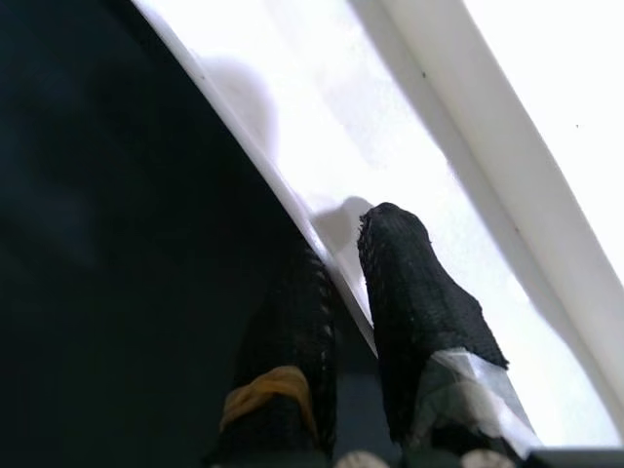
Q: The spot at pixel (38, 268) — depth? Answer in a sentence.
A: The distance between the lens and the spot at pixel (38, 268) is 11.8 cm.
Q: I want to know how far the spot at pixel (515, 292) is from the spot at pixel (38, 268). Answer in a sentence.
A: The actual distance between the spot at pixel (515, 292) and the spot at pixel (38, 268) is close to 15.5 cm.
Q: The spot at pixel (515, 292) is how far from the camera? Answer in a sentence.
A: The distance between the lens and the spot at pixel (515, 292) is 13.9 cm.
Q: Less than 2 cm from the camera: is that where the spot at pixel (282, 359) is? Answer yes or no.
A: no
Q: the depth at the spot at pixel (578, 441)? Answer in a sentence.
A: The z-distance from the camera to the spot at pixel (578, 441) is 14.5 cm.
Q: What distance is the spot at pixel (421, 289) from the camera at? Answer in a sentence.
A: The estimated depth of the spot at pixel (421, 289) from the camera is 6.5 cm.
